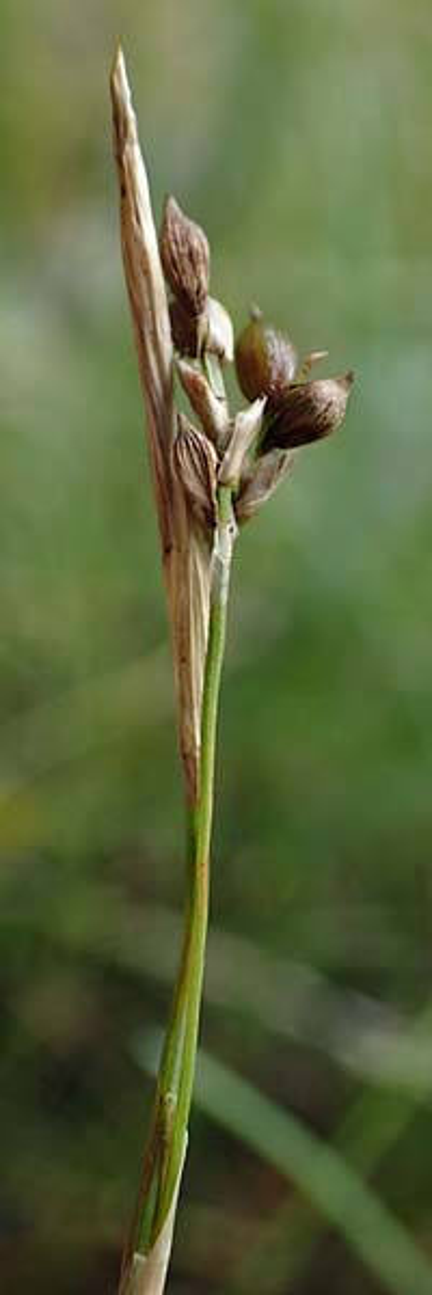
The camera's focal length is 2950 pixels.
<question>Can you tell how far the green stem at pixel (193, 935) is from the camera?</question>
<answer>0.096 m</answer>
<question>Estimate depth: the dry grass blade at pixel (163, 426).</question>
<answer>0.100 m</answer>
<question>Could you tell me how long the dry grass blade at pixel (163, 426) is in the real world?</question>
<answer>0.025 m</answer>
